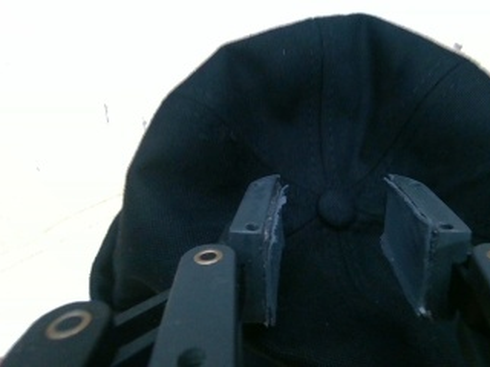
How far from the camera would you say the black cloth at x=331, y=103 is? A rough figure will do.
13 centimetres
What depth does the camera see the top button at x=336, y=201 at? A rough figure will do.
14 centimetres
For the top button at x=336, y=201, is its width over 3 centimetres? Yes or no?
No
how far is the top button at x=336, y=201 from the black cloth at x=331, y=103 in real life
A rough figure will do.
4 centimetres
